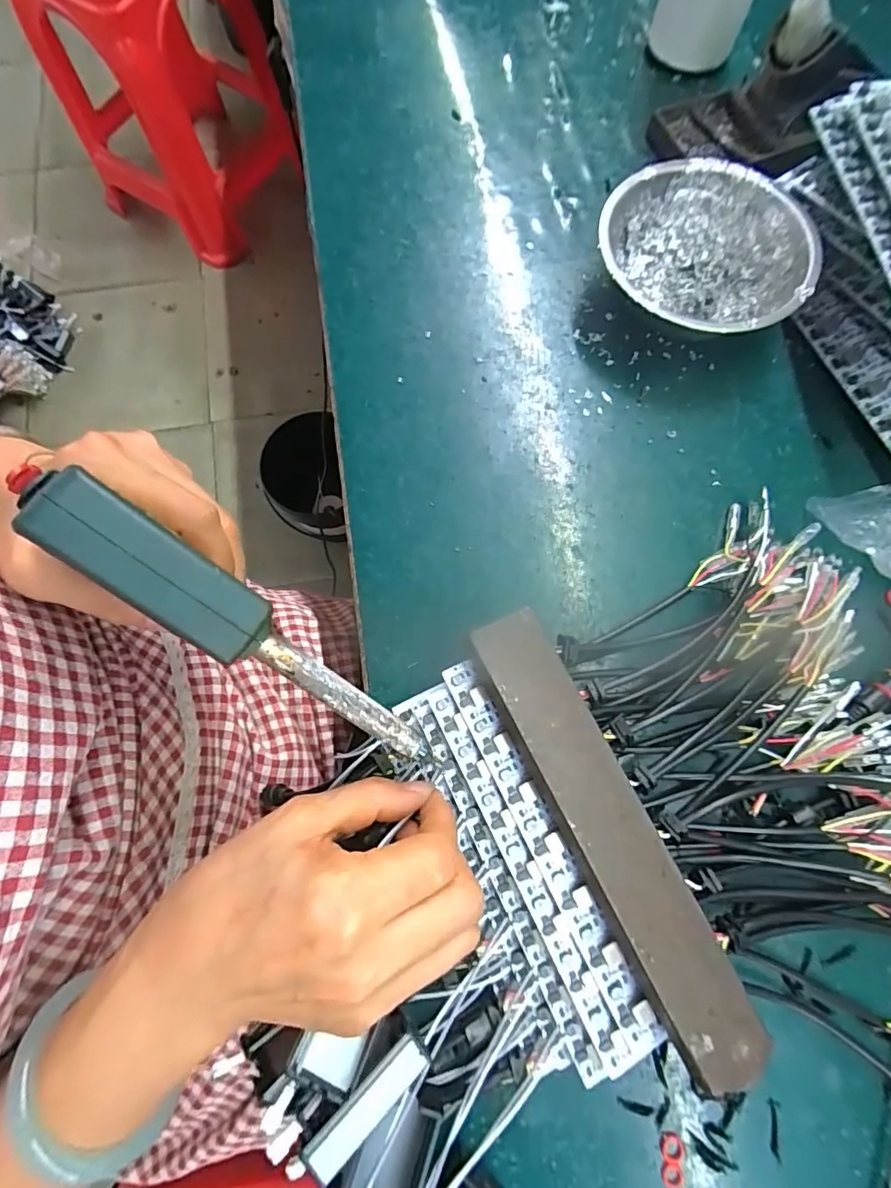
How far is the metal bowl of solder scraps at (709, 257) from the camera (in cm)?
31.4
